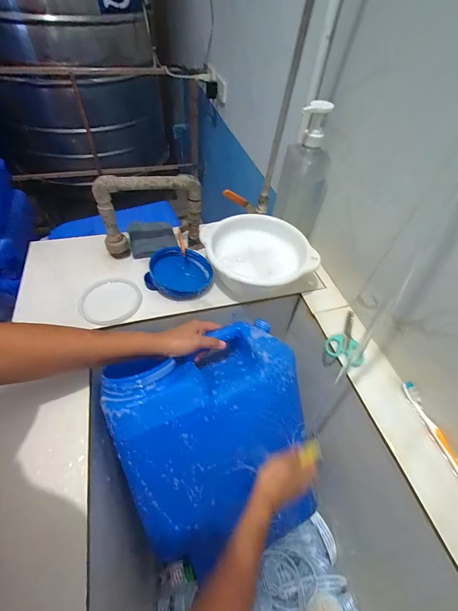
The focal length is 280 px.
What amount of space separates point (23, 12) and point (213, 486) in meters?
1.982

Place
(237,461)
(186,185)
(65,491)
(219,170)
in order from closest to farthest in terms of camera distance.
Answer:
(65,491), (237,461), (186,185), (219,170)

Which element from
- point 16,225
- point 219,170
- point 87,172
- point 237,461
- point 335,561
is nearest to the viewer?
point 237,461

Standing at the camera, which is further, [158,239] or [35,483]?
[158,239]

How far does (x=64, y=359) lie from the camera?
362 mm

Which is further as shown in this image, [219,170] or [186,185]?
[219,170]

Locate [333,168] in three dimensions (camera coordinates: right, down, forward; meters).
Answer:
(0.204, -0.268, 0.544)

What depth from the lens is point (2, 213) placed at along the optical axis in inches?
40.71

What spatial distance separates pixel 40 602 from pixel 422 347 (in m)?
0.565

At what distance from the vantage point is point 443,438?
0.404 meters

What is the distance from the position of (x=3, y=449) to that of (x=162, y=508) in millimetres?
233

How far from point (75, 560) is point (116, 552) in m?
0.099

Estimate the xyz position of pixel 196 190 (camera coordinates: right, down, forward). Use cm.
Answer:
(-6.4, -23.0, 55.4)

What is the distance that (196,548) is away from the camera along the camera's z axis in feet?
1.436

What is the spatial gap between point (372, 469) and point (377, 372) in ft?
0.710

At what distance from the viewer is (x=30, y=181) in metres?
1.567

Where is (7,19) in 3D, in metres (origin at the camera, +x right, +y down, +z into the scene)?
(-0.974, -1.256, 1.219)

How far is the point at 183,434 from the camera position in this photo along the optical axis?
1.322 feet

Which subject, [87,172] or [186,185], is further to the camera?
[87,172]

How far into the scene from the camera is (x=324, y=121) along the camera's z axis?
21.05 inches

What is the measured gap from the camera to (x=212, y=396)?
0.429m

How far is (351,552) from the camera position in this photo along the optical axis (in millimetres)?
607

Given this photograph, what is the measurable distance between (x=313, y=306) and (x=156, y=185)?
38.6 centimetres
